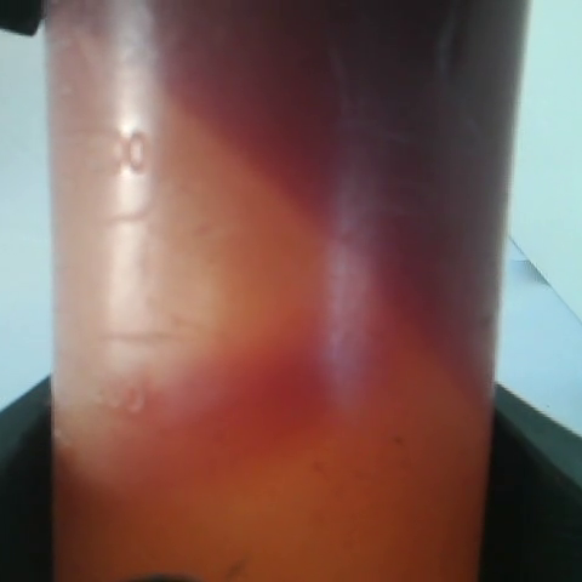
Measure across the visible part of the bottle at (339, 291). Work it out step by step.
Actual size ≈ 6.5 cm
Endpoints: (55, 291), (498, 291)
Apparent size = 498 − 55 = 443 px
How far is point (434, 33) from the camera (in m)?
0.072
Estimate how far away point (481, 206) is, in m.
0.081
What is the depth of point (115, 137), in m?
0.075
